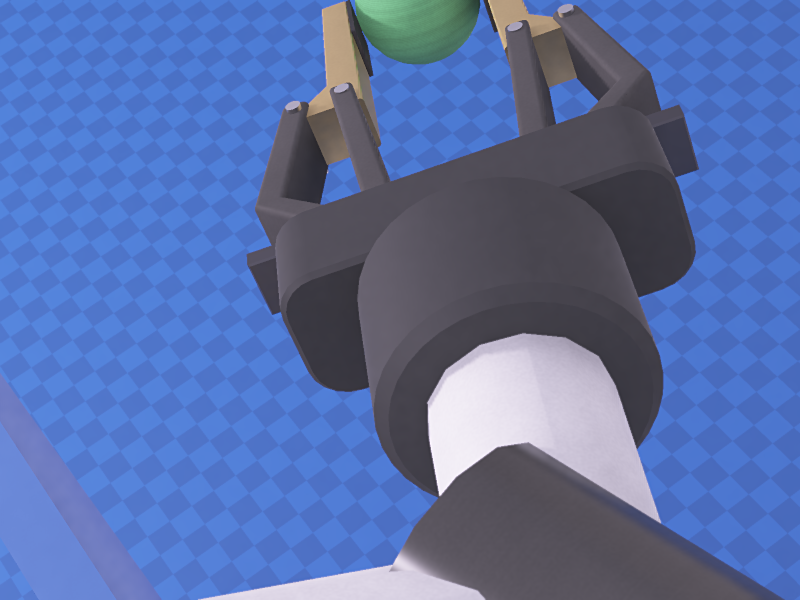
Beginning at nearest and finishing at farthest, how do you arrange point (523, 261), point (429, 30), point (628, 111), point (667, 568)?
point (667, 568) → point (523, 261) → point (628, 111) → point (429, 30)

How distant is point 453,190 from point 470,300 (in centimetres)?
4.1

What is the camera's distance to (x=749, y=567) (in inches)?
60.22

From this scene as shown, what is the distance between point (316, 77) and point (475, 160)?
5.173 feet

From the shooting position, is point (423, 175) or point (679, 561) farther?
point (423, 175)

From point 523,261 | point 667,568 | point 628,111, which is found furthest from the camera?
point 628,111

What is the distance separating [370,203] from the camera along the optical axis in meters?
0.42

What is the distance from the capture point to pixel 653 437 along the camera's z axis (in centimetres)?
162.3

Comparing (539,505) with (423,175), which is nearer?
(539,505)

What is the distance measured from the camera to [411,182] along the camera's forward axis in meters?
0.42

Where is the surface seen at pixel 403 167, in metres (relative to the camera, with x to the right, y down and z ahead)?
(0.004, -0.146, 1.874)

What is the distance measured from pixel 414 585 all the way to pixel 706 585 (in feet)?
0.17

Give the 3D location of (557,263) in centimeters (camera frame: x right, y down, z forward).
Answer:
(3.4, -0.8, 36.6)

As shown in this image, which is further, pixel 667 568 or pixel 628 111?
pixel 628 111

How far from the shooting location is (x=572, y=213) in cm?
38.7

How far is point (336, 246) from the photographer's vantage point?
41.2cm

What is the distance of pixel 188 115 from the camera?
1982 mm

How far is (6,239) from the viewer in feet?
6.32

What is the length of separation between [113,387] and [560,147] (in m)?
1.41

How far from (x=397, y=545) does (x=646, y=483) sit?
1281mm

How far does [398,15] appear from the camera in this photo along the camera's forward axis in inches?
20.53

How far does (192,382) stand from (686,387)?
507 mm

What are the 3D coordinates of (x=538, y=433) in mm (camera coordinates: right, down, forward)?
(27, 26, 337)
